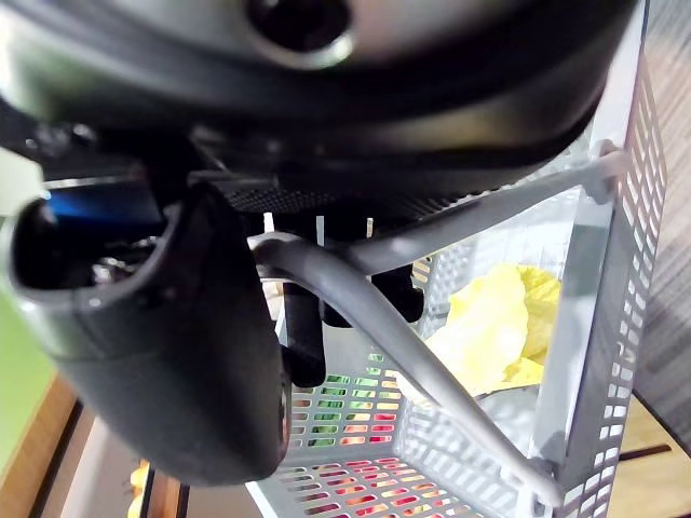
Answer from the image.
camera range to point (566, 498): 15.1 cm
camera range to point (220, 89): 4.1 cm
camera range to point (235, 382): 6.3 cm
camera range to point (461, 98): 4.6 cm
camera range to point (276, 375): 8.3 cm
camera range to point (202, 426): 6.0 cm
